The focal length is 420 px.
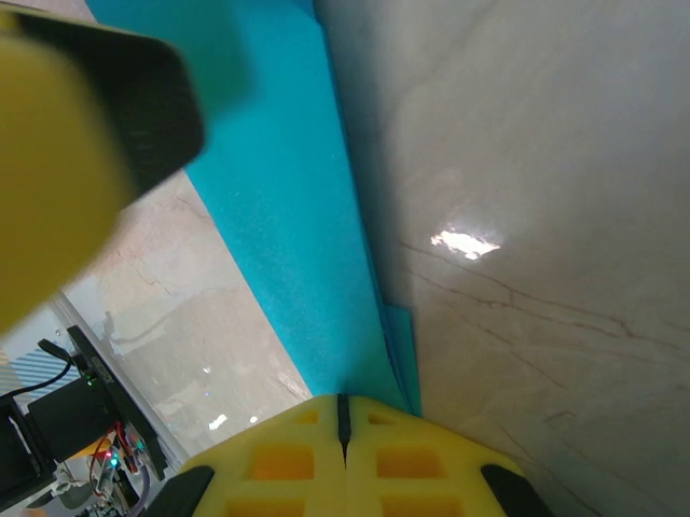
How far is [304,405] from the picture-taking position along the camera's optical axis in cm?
8.5

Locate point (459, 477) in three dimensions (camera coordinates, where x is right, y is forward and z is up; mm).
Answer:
(17, 59, -31)

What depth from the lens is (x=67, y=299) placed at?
1.408ft

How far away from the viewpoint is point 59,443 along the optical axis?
0.370m

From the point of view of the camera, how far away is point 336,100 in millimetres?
60

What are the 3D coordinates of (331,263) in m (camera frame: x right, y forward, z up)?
(-0.001, 0.075, -0.001)

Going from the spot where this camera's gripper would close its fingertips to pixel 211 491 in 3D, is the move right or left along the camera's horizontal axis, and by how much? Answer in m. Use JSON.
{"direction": "left", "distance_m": 0.019}

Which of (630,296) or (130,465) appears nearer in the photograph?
(630,296)

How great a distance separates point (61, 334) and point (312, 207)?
562 mm

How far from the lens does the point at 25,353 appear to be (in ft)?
1.901

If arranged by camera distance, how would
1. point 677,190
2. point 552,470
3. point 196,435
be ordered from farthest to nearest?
1. point 196,435
2. point 552,470
3. point 677,190

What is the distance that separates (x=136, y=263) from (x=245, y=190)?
0.399ft

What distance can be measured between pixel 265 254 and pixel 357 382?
32 mm

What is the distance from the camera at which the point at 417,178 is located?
58 mm

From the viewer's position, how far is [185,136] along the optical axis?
60mm

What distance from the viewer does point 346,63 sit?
5.8cm

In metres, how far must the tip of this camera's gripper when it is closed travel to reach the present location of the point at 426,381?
0.028

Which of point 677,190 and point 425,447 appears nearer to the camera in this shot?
point 677,190

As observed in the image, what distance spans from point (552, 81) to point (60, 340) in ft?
2.002

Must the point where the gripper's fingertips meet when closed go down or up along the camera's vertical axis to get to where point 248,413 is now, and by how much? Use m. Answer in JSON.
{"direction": "down", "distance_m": 0.019}

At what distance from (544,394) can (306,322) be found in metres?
0.047

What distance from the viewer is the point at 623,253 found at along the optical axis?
4.3 cm

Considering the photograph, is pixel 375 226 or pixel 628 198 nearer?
pixel 628 198

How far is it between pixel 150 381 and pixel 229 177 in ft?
0.763

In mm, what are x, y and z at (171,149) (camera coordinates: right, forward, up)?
(-24, 60, 16)

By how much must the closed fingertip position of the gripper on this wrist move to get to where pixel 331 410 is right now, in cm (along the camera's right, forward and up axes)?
(-0.3, -1.1, 0.6)

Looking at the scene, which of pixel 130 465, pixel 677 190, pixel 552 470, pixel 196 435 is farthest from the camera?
pixel 130 465
